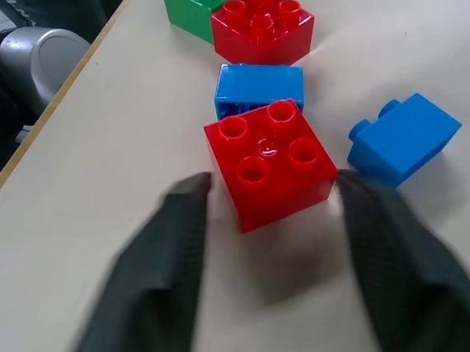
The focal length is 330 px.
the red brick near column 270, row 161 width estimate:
3 cm
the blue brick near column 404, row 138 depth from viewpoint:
10 cm
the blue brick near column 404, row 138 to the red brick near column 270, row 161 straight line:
4 cm
